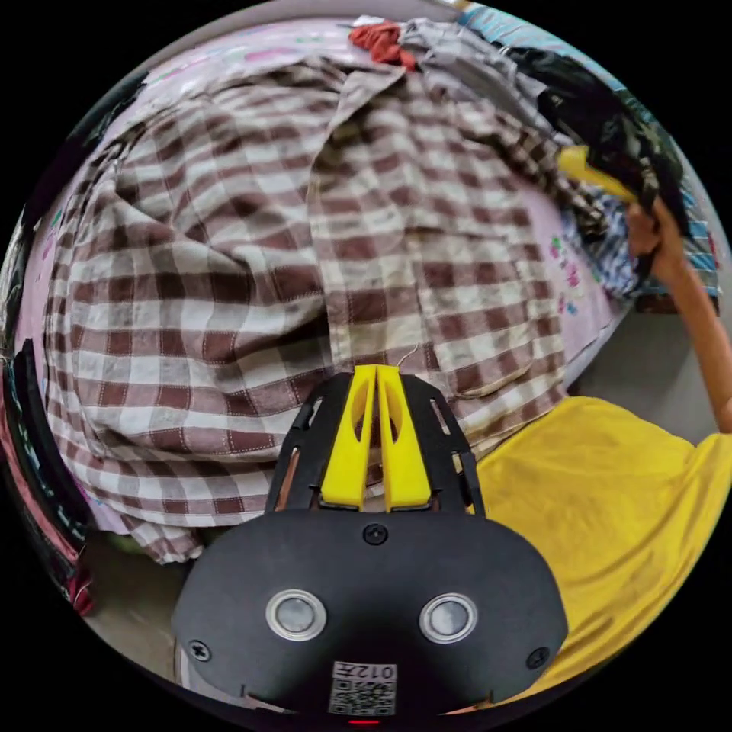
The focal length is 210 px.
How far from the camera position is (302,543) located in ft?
0.142

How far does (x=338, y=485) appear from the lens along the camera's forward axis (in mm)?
65

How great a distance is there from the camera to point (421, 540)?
0.045 metres

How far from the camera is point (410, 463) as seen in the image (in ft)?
0.238

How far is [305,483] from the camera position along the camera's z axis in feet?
0.213

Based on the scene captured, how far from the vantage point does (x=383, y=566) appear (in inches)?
1.55

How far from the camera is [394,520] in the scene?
1.96 inches

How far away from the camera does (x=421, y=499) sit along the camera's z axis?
0.061 meters

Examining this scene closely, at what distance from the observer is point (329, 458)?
0.241ft
